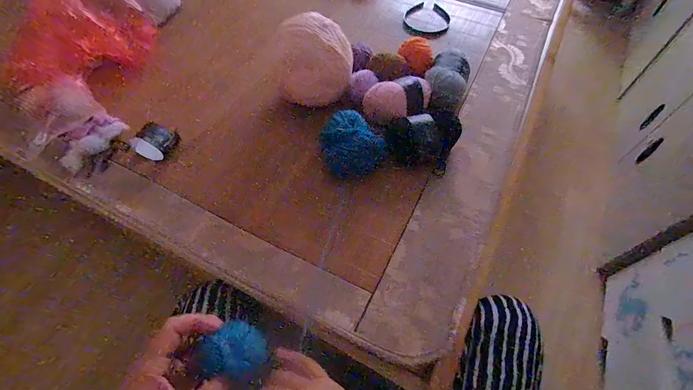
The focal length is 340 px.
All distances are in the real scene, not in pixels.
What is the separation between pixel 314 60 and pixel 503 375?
0.540 m

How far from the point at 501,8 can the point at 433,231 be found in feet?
2.430

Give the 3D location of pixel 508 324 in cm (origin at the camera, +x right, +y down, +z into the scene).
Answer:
(22.0, 17.5, 45.2)

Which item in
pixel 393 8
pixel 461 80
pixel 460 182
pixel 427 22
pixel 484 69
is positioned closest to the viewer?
pixel 460 182

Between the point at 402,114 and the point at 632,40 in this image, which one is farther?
the point at 632,40

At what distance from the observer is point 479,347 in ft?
1.466

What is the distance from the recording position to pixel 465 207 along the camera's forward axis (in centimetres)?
53.3

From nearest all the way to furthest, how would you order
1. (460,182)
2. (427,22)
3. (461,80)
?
(460,182)
(461,80)
(427,22)

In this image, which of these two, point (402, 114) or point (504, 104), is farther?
point (504, 104)

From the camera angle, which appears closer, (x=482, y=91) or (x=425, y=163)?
(x=425, y=163)

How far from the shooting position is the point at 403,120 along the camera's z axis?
0.580m

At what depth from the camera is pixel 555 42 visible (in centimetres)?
79.1

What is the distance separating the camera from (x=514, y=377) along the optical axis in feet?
1.366

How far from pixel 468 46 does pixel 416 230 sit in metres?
0.529

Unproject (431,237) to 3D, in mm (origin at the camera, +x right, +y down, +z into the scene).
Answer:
(128, 64, 504)

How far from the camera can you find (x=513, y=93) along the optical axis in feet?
2.268

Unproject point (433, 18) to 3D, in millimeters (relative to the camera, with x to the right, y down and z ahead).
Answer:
(220, -441, 840)

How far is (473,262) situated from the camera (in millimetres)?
481

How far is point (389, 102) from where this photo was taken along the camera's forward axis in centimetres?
58.3

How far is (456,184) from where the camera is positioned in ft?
1.841

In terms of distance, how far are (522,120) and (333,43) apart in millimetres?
393

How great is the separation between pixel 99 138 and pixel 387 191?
49.6 centimetres

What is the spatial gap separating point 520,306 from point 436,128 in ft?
1.006
